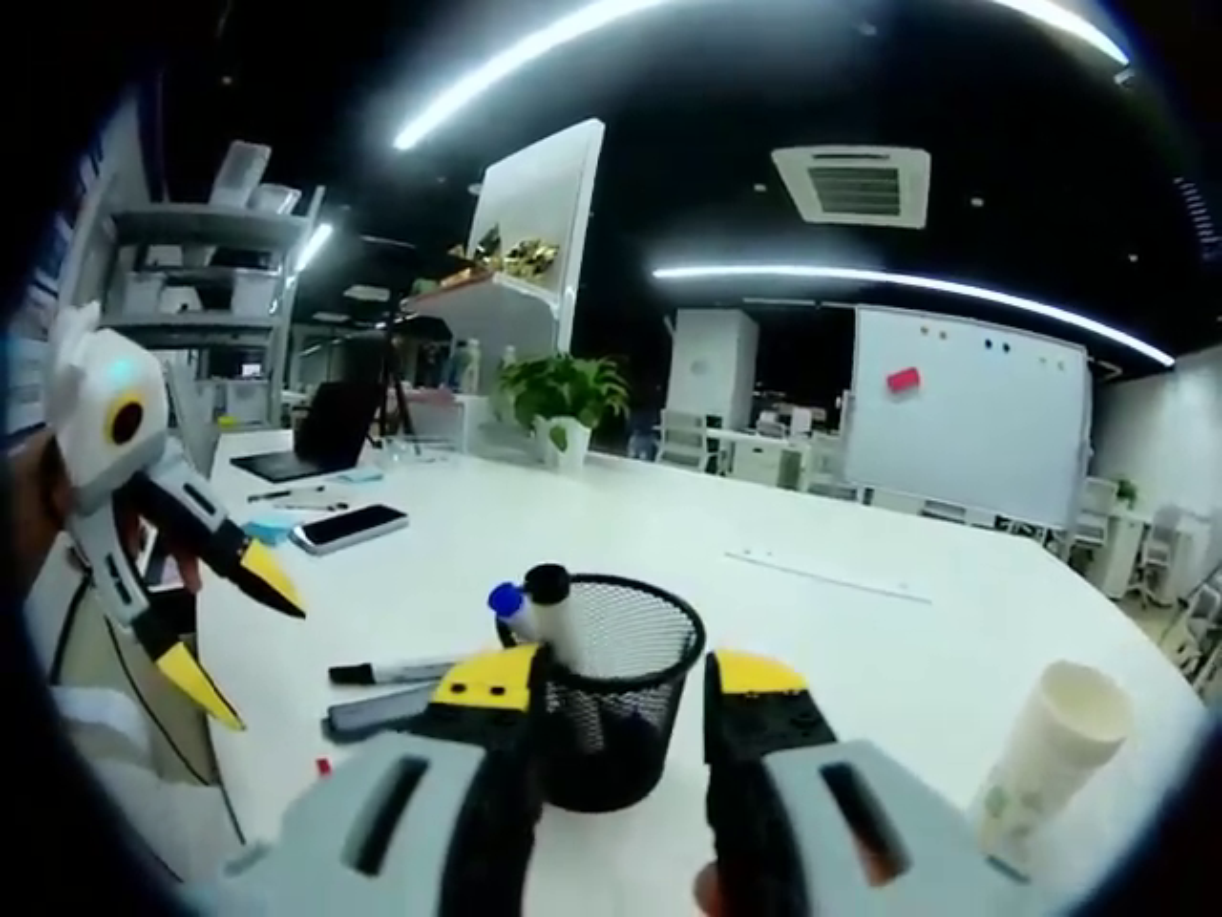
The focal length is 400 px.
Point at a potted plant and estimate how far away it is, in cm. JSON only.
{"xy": [562, 396], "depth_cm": 95.6}
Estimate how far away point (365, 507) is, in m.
0.519
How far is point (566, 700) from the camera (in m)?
0.123
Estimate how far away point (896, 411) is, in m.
1.050
